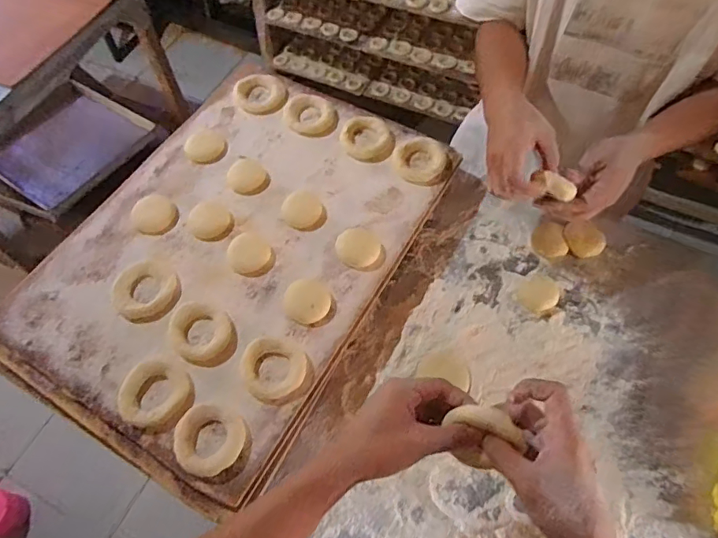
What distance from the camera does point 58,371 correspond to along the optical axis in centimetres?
58.3

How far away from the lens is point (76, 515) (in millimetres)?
1440

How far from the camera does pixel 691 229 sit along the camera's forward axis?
5.428ft

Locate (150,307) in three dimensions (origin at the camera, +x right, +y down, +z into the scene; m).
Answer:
(-0.276, 0.051, 0.619)

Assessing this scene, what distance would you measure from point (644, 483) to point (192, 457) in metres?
0.518

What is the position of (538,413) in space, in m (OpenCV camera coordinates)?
(0.157, 0.128, 0.436)

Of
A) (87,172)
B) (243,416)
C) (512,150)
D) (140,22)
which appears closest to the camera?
(243,416)

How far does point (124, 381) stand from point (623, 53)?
32.35 inches

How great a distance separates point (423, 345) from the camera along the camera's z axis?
2.157ft

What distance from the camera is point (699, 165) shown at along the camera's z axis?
156.3 centimetres

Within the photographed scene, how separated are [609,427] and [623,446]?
2.5 centimetres

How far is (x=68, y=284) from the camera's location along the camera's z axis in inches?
24.99

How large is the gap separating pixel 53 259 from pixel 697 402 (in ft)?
2.855

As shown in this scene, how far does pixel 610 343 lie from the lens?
26.31 inches

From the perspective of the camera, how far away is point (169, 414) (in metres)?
0.550

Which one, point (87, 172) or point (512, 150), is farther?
point (87, 172)

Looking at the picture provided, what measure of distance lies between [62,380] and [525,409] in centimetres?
53.5

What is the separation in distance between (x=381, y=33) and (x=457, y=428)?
167.0 cm

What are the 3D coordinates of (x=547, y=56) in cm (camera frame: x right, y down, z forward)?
(28.8, -32.9, 76.5)

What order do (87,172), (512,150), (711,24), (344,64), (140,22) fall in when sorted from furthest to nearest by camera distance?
(344,64), (87,172), (140,22), (711,24), (512,150)

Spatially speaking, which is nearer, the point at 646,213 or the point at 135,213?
the point at 135,213

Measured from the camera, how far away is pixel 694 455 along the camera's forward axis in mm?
594
